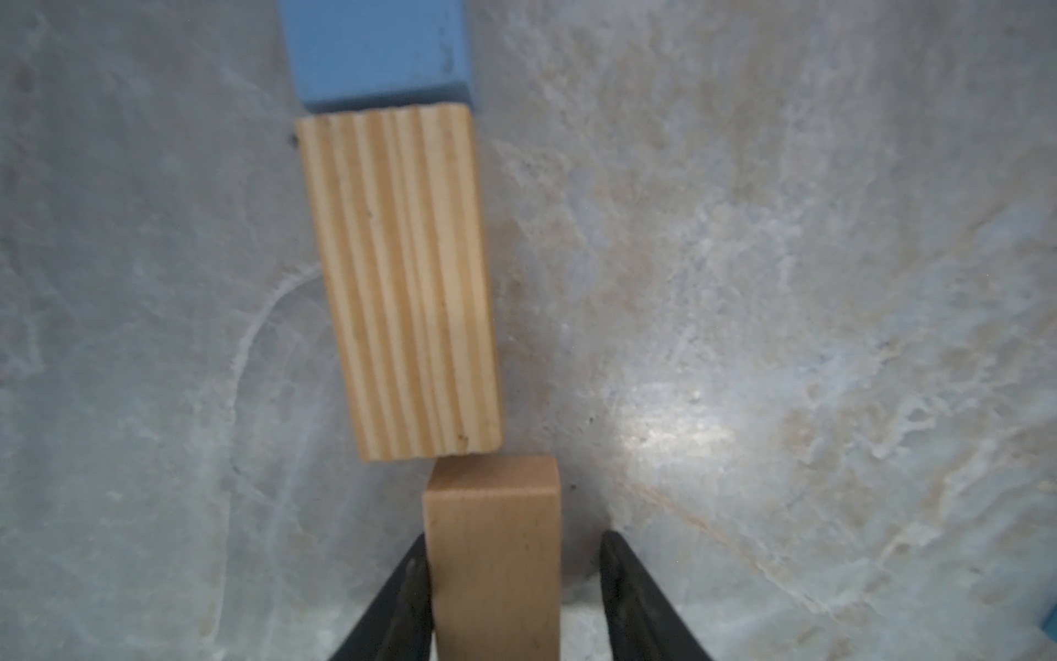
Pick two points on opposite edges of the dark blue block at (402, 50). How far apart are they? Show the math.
Actual span ~ 2.9 cm
Opposite edges: (288, 57), (469, 47)
Apparent span = sqrt((469 - 288)**2 + (57 - 47)**2) = 181 px
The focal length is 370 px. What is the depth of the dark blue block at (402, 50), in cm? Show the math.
Distance from the camera = focal length * actual span / apparent span = 370 * 2.9 / 181 = 5.9 cm
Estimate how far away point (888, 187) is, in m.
0.074
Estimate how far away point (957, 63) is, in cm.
6.9
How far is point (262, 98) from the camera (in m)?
0.071
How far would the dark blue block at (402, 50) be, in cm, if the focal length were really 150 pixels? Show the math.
Distance from the camera = focal length * actual span / apparent span = 150 * 2.9 / 181 = 2.4 cm
